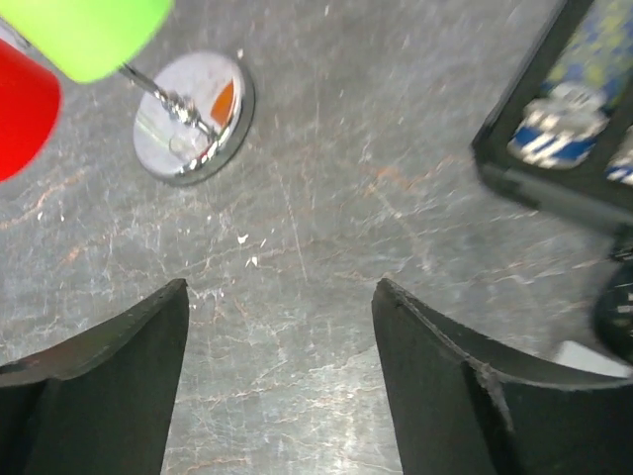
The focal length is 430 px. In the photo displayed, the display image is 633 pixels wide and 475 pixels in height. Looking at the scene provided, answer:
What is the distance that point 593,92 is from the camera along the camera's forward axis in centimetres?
24.2

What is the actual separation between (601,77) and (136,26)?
0.806 ft

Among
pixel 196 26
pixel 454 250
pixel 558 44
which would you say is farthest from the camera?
pixel 196 26

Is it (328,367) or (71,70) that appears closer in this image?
(71,70)

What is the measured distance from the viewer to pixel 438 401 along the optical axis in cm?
9.0

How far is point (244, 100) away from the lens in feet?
1.330

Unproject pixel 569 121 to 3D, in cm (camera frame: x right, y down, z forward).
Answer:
(13.8, -6.4, 24.3)

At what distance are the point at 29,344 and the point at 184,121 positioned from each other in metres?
0.313

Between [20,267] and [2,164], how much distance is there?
335 mm

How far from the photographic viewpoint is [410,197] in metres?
0.329

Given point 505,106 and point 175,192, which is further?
point 175,192

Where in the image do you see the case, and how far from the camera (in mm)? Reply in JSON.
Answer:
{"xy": [599, 148], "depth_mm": 240}

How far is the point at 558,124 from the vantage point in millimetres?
244

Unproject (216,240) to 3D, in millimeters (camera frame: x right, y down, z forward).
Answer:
(-94, 3, 392)

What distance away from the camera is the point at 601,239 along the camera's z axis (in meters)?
0.274

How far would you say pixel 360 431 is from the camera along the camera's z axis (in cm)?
29.9

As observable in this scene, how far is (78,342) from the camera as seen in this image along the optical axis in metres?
0.087

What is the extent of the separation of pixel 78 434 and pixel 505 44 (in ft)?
1.199
